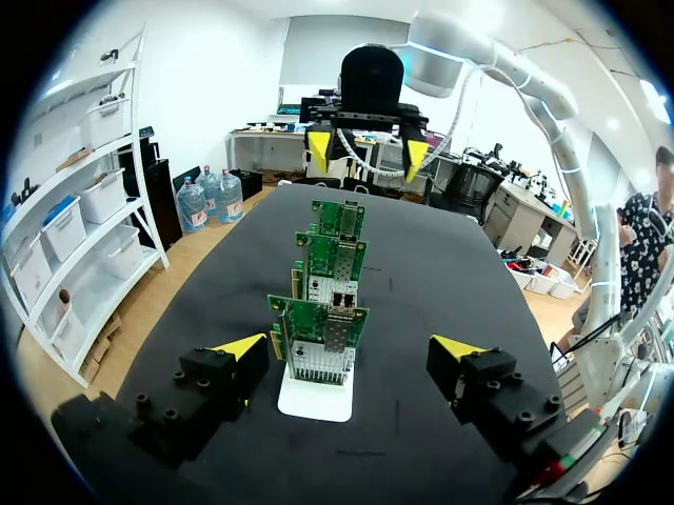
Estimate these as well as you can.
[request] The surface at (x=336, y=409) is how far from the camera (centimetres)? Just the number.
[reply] 20.0
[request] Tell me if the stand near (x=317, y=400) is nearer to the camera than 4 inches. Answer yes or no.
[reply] No.
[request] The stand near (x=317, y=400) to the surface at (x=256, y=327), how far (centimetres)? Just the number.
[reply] 12.9
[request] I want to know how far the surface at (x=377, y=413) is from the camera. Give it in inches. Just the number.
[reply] 8.0
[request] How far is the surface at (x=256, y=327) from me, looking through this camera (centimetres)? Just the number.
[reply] 27.4
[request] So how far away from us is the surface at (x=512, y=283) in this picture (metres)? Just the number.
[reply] 0.426
